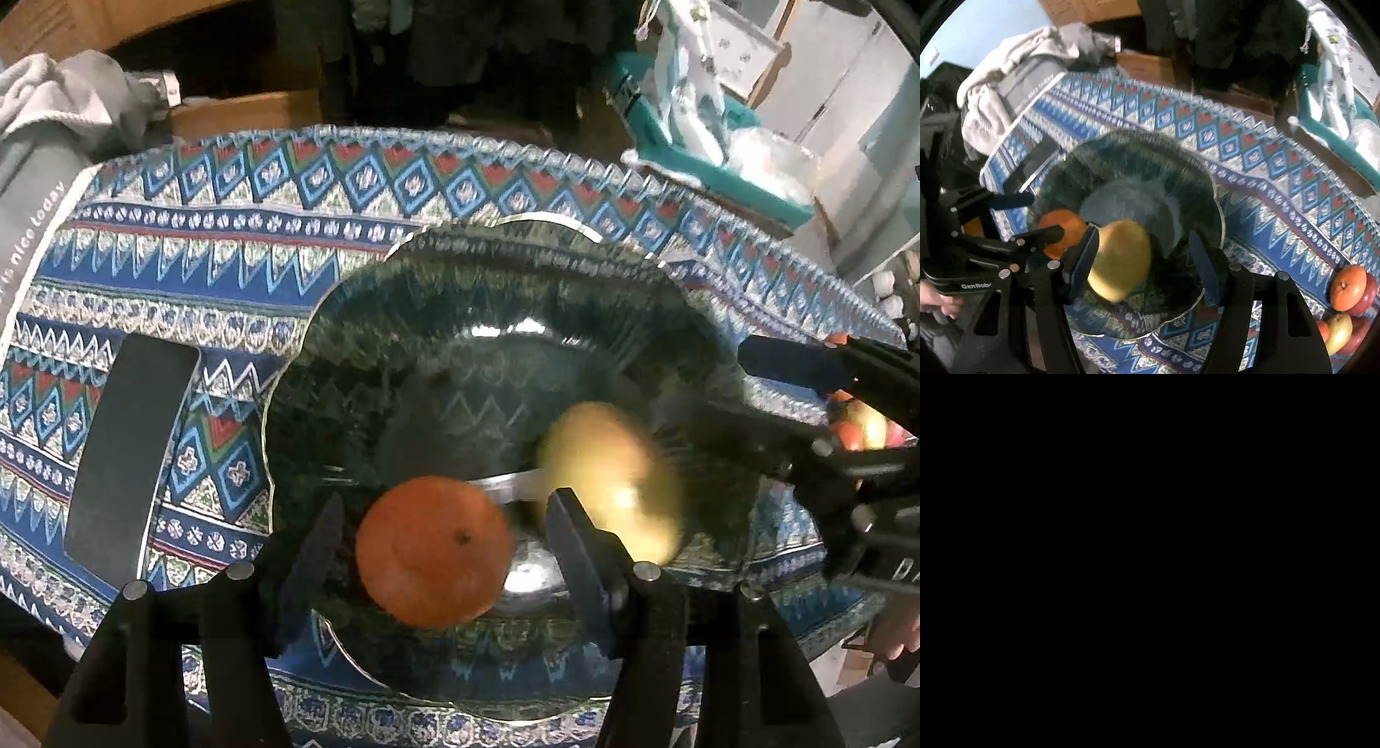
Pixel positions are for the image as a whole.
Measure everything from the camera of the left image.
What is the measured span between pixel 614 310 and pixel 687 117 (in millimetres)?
421

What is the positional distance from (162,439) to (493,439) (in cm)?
19.2

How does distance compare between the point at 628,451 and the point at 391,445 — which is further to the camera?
the point at 391,445

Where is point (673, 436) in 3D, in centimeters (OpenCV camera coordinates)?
(12.0, 3.3, 19.2)

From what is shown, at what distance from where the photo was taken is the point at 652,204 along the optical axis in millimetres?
265

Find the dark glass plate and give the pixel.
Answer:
(506, 293)

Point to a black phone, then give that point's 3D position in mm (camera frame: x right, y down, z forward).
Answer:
(128, 458), at (-196, 48, 164)

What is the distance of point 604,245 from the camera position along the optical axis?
0.20 metres

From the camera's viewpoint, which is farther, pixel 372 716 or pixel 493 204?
pixel 493 204

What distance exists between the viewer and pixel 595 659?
0.16 meters

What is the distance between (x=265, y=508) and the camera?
0.18 meters

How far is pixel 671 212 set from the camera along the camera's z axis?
255 mm

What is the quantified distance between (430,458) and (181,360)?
162 mm

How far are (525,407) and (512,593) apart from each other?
0.10 meters

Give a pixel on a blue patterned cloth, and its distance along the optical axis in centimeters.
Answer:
[223,268], 21.8 centimeters

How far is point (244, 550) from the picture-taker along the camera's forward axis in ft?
0.55

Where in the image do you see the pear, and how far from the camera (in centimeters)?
(612, 483), 14.2 centimeters

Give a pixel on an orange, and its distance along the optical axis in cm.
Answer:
(434, 551), 12.8 cm

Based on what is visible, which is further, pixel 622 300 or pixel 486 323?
pixel 486 323

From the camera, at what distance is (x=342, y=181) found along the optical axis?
0.24 m

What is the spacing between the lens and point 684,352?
0.19 meters

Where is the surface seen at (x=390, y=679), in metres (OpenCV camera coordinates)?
(-0.027, 0.122, 0.118)
